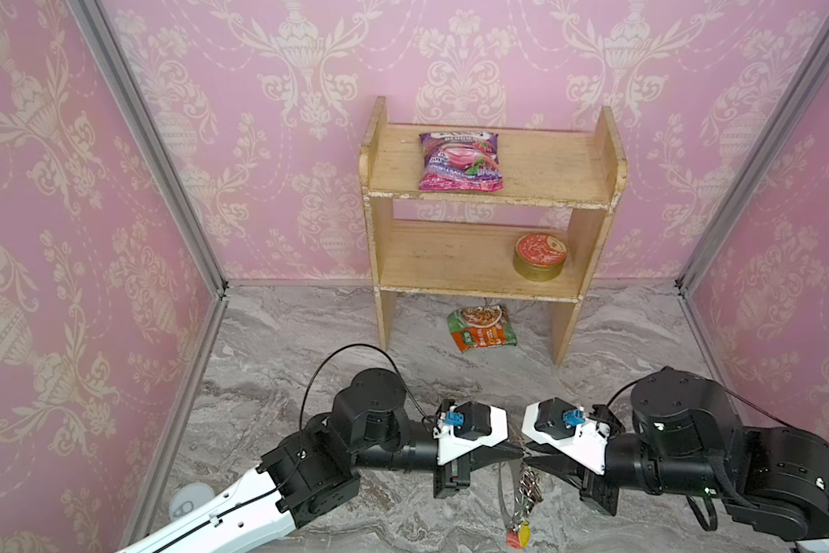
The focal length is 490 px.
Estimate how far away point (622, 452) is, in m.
0.481
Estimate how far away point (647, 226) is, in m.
1.143
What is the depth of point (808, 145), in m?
0.890
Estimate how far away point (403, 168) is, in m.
0.807
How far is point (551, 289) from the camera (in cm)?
93.0
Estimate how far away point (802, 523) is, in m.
0.371
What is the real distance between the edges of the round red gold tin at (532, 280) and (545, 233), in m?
0.101
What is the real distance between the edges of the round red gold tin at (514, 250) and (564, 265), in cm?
9.8
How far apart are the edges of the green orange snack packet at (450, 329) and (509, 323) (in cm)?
13.7
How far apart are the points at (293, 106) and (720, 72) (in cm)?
78.1
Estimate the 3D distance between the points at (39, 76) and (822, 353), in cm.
131.2
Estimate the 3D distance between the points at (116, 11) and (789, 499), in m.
1.128
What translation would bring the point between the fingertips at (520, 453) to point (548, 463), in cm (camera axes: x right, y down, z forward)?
2.2, -0.2, -4.9
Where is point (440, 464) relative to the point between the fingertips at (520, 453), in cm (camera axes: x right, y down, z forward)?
-9.6, 0.2, -4.2
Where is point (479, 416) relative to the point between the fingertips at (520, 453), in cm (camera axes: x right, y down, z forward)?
-5.9, -6.3, -10.6
